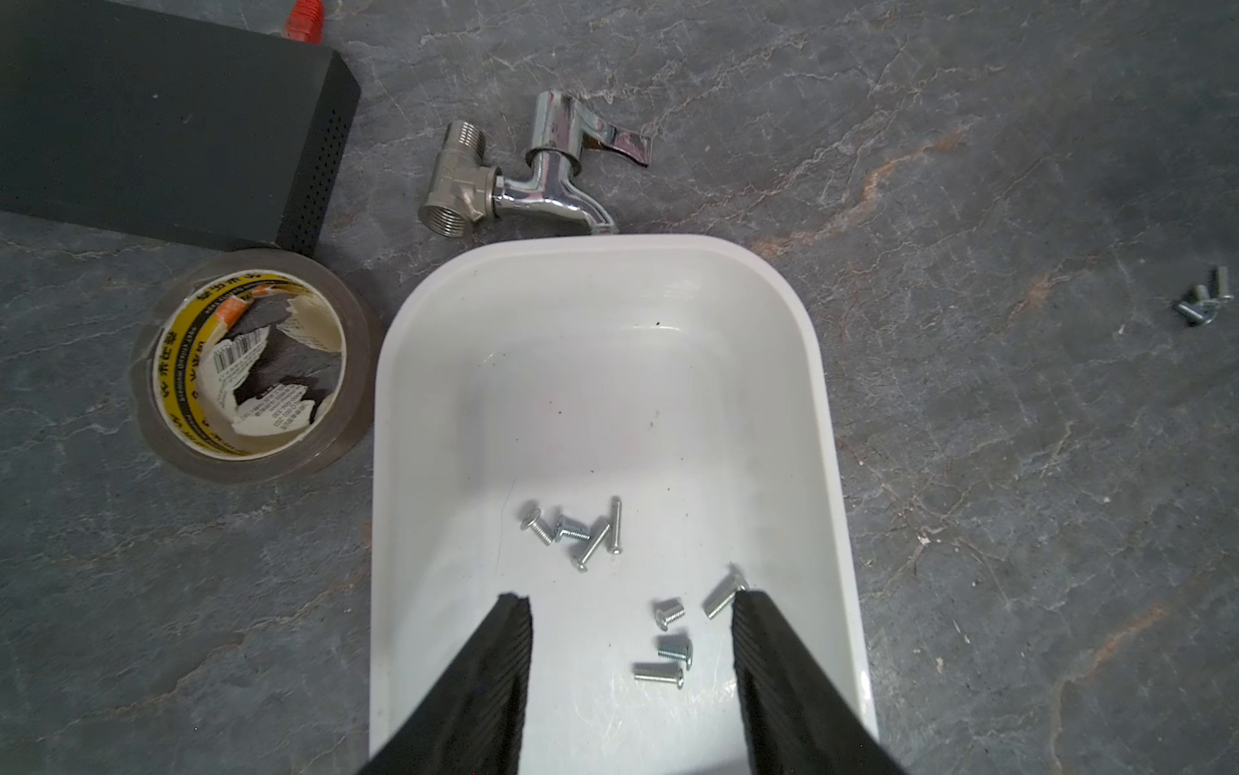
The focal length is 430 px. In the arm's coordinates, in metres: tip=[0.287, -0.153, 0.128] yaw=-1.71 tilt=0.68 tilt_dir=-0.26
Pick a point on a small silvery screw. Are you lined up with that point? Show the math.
Small silvery screw: pixel (660, 671)
Going straight down, the gripper lands at: (603, 541)
Offset right in the picture ≈ 0.027 m
Offset up in the picture ≈ -0.054 m
Picture right, in the arm's axes = (cos(yaw), sin(yaw)) = (cos(-1.71), sin(-1.71)) = (-0.139, -0.990)
Picture up, in the arm's axes = (-sin(yaw), cos(yaw)) = (0.990, -0.139)
Move = offset right · picture right + offset up · picture up = 0.027 · (-0.139, -0.990) + (-0.054) · (0.990, -0.139) = (-0.057, -0.019) m
Target = tip + move = (0.287, -0.153) + (-0.057, -0.019) = (0.230, -0.172) m
Distance to move = √((-0.057)² + (-0.019)²) = 0.060 m
Lined up (within 0.02 m)? 0.060 ≥ 0.02, so no
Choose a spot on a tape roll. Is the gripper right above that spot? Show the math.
Tape roll: pixel (191, 316)
Going straight down, the gripper lands at: (603, 541)
Offset right in the picture ≈ -0.187 m
Offset up in the picture ≈ 0.096 m
Picture right, in the arm's axes = (cos(yaw), sin(yaw)) = (cos(-1.71), sin(-1.71)) = (-0.139, -0.990)
Picture up, in the arm's axes = (-sin(yaw), cos(yaw)) = (0.990, -0.139)
Move = offset right · picture right + offset up · picture up = -0.187 · (-0.139, -0.990) + 0.096 · (0.990, -0.139) = (0.121, 0.172) m
Target = tip + move = (0.287, -0.153) + (0.121, 0.172) = (0.408, 0.019) m
Distance to move = √(0.121² + 0.172²) = 0.210 m
Lined up (within 0.02 m)? 0.210 ≥ 0.02, so no
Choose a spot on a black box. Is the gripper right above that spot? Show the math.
Black box: pixel (174, 127)
Going straight down, the gripper lands at: (603, 541)
Offset right in the picture ≈ -0.201 m
Offset up in the picture ≈ 0.178 m
Picture right, in the arm's axes = (cos(yaw), sin(yaw)) = (cos(-1.71), sin(-1.71)) = (-0.139, -0.990)
Picture up, in the arm's axes = (-sin(yaw), cos(yaw)) = (0.990, -0.139)
Move = offset right · picture right + offset up · picture up = -0.201 · (-0.139, -0.990) + 0.178 · (0.990, -0.139) = (0.204, 0.174) m
Target = tip + move = (0.287, -0.153) + (0.204, 0.174) = (0.491, 0.021) m
Distance to move = √(0.204² + 0.174²) = 0.268 m
Lined up (within 0.02 m)? 0.268 ≥ 0.02, so no
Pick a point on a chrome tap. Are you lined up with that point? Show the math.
Chrome tap: pixel (471, 195)
Going straight down, the gripper lands at: (603, 541)
Offset right in the picture ≈ -0.065 m
Offset up in the picture ≈ 0.154 m
Picture right, in the arm's axes = (cos(yaw), sin(yaw)) = (cos(-1.71), sin(-1.71)) = (-0.139, -0.990)
Picture up, in the arm's axes = (-sin(yaw), cos(yaw)) = (0.990, -0.139)
Move = offset right · picture right + offset up · picture up = -0.065 · (-0.139, -0.990) + 0.154 · (0.990, -0.139) = (0.161, 0.043) m
Target = tip + move = (0.287, -0.153) + (0.161, 0.043) = (0.448, -0.110) m
Distance to move = √(0.161² + 0.043²) = 0.167 m
Lined up (within 0.02 m)? 0.167 ≥ 0.02, so no
